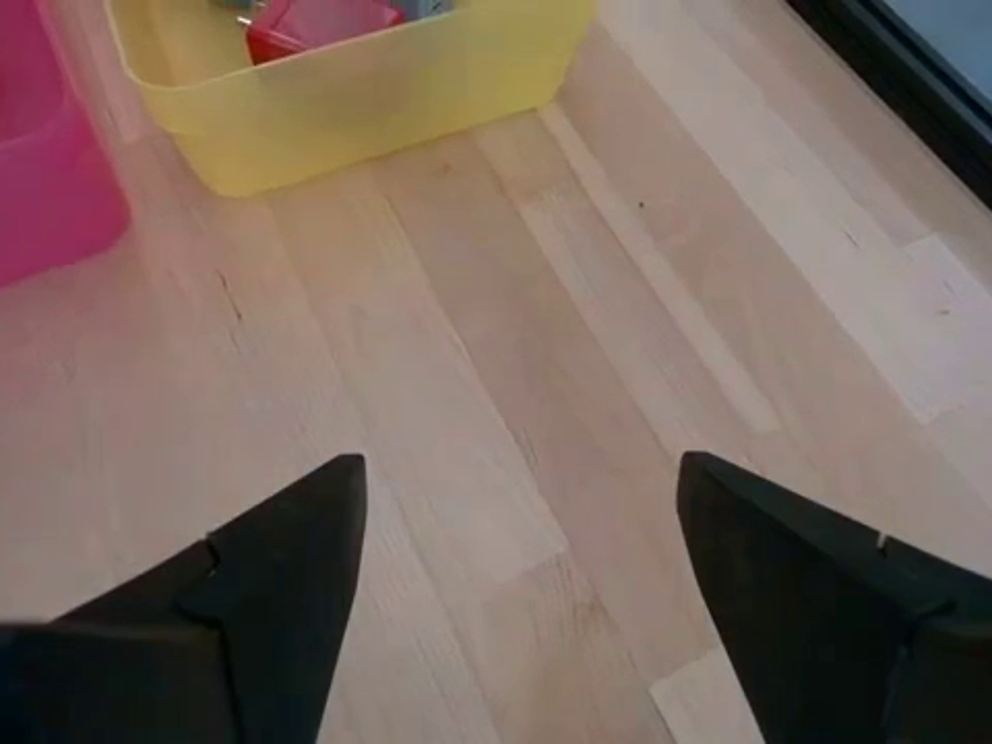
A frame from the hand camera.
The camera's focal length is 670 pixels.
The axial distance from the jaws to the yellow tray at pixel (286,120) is 17.4 cm.
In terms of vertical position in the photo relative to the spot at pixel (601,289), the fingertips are further down.
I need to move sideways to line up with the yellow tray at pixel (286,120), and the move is 8.0 cm to the left.
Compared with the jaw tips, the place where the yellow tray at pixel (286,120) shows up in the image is higher.
